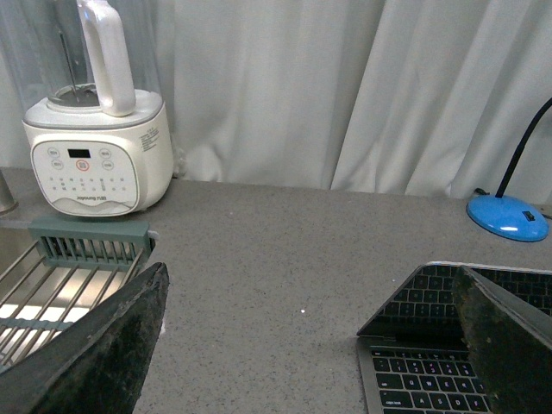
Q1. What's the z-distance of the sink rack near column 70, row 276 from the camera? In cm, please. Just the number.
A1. 56.8

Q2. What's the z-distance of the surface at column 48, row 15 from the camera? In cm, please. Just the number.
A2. 49.2

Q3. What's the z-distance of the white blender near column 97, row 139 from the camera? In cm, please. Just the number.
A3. 49.2

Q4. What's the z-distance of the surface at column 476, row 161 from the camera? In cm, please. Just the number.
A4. 67.3

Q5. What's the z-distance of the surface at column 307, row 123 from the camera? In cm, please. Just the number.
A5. 63.4

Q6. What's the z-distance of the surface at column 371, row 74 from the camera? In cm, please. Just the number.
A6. 58.4

